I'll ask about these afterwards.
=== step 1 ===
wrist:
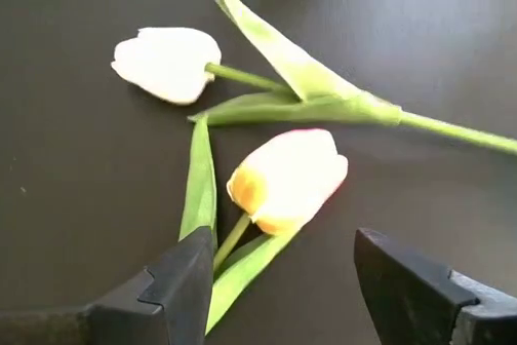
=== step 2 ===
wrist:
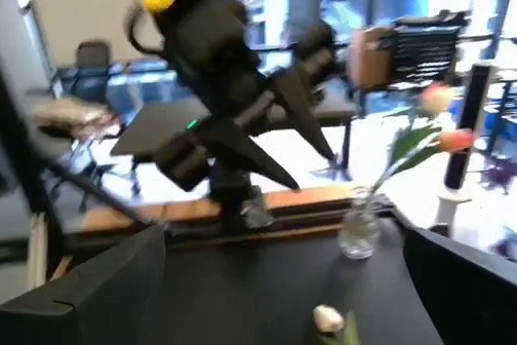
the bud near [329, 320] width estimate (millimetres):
47
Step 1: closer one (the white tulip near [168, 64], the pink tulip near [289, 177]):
pink tulip
